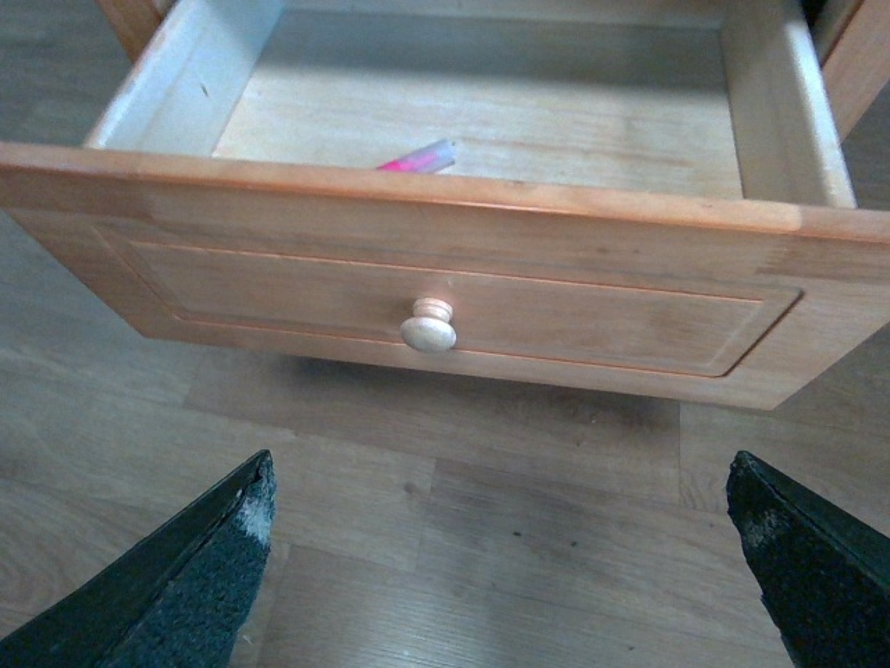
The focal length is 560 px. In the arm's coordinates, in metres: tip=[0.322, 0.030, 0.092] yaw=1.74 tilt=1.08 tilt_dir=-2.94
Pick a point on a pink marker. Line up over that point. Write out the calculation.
Pink marker: at (417, 156)
Spot straight below the gripper: (478, 636)
Error right in the picture ~ -0.034 m
Error up in the picture ~ 0.249 m
Picture right, in the arm's axes = (cos(yaw), sin(yaw)) = (cos(1.74), sin(1.74)) = (-0.168, 0.986)
Picture up, in the arm's axes = (-sin(yaw), cos(yaw)) = (-0.986, -0.168)
Move = error right * picture right + error up * picture up = -0.034 * (-0.168, 0.986) + 0.249 * (-0.986, -0.168) = (-0.240, -0.075) m
Target = tip + move = (0.322, 0.030) + (-0.240, -0.075) = (0.082, -0.045) m
Length of the move = sqrt((-0.240)**2 + (-0.075)**2) = 0.251 m
Lined up already (within 0.02 m)? 0.251 >= 0.02, so no
